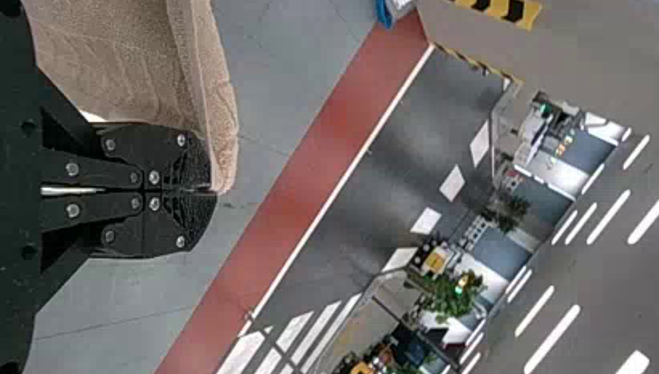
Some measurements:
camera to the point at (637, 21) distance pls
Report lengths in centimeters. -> 156.4 centimeters.
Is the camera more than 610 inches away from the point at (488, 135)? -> No.
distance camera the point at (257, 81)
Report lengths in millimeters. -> 1695 millimeters.
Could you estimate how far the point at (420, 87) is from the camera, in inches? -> 125.4 inches.
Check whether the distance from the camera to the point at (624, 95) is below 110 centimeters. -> No.
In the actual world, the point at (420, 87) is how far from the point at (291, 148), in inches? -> 63.0 inches.
